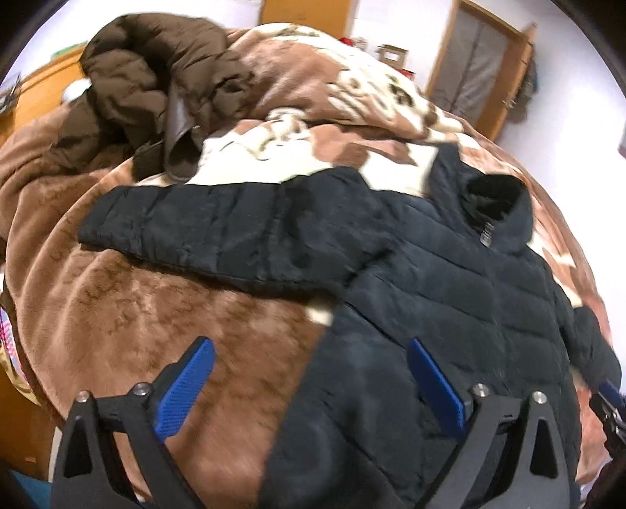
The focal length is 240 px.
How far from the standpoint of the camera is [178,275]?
237mm

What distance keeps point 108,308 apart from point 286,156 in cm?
35.5

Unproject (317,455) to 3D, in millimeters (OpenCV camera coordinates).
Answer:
(6, 119, 119)

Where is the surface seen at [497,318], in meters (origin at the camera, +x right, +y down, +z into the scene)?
(0.240, 0.063, 0.232)

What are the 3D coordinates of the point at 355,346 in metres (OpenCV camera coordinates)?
(0.038, 0.063, 0.186)

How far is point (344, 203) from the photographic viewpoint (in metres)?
0.242

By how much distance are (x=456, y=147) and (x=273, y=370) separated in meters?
0.477

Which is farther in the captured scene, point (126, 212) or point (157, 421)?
point (126, 212)

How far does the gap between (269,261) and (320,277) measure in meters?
0.054

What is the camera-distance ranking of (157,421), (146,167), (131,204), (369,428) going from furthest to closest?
(146,167) > (131,204) > (369,428) > (157,421)

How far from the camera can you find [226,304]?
0.229 meters

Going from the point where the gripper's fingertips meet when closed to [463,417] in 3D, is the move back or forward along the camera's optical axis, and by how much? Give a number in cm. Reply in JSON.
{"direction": "back", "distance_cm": 7.3}

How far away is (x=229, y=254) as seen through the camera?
0.772ft

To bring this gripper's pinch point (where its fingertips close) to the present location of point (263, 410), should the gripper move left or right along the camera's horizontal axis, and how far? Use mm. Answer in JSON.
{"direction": "left", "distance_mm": 35}

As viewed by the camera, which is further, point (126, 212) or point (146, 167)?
point (146, 167)

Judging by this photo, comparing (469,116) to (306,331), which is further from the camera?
(469,116)

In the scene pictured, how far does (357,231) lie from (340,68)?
0.470 metres

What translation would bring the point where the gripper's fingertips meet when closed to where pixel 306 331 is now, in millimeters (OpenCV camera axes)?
(-2, 24, 89)

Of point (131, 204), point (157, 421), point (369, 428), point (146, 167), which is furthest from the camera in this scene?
point (146, 167)

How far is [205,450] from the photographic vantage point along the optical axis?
4.94 inches

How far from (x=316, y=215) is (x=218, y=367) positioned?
0.167 meters

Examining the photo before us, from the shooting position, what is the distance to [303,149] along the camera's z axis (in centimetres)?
40.7

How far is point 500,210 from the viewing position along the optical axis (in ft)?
1.005

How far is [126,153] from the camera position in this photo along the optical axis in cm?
33.1

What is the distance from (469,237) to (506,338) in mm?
165

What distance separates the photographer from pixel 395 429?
0.458 ft

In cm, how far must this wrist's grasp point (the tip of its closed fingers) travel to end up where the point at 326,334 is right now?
7.0
